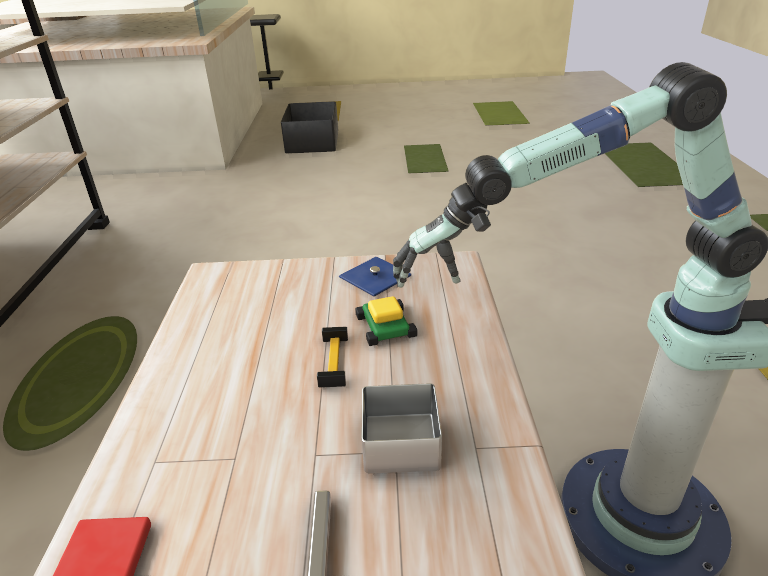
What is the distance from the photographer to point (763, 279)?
2869mm

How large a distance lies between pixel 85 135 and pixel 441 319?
3.946 m

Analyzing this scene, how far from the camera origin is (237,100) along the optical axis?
488.5cm

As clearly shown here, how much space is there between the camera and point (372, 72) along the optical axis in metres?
6.438

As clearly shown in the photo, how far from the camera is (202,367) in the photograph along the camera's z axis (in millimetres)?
1200

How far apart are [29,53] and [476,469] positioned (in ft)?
14.192

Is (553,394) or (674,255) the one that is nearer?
(553,394)

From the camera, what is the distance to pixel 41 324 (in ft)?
9.081

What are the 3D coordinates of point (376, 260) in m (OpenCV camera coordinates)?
(-0.020, -0.074, 1.531)

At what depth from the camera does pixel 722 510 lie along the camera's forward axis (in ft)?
5.706

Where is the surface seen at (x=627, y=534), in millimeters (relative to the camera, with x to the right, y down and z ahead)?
(699, 707, 1634)

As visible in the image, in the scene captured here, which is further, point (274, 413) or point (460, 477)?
point (274, 413)

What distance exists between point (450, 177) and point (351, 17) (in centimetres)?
302.5

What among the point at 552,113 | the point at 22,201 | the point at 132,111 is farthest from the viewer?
the point at 552,113

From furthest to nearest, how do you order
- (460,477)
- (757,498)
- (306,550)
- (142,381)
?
(757,498)
(142,381)
(460,477)
(306,550)

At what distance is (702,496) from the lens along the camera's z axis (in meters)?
1.783

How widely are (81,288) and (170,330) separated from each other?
2051 millimetres

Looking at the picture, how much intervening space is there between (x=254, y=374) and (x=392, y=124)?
172.50 inches

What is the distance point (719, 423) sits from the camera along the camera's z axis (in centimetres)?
208.9

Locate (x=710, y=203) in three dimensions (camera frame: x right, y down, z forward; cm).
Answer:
(64.7, -16.7, 112.8)

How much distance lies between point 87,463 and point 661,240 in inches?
119.52

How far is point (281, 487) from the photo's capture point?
0.940 metres

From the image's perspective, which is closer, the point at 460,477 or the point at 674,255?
the point at 460,477
